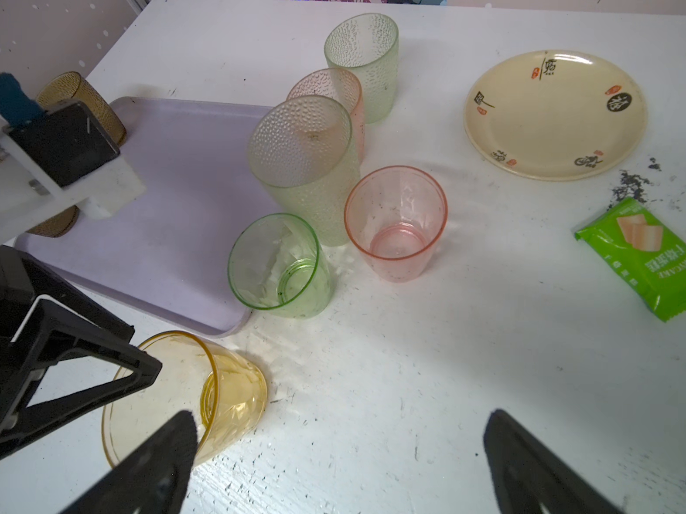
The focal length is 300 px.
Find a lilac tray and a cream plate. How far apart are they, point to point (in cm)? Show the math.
Lilac tray: at (149, 256), depth ≈ 34.8 cm
Cream plate: at (556, 115), depth ≈ 29.4 cm
Difference in the image plane ≈ 46.2 cm
Depth difference = 34.8 - 29.4 = 5.4 cm
Distance = √(difference in the image plane² + depth difference²) = √(46.2² + 5.4²) = 46.5 cm
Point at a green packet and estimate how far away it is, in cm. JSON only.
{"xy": [649, 256], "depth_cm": 21.7}
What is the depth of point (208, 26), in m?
0.511
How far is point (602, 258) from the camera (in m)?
0.238
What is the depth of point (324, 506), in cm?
22.2
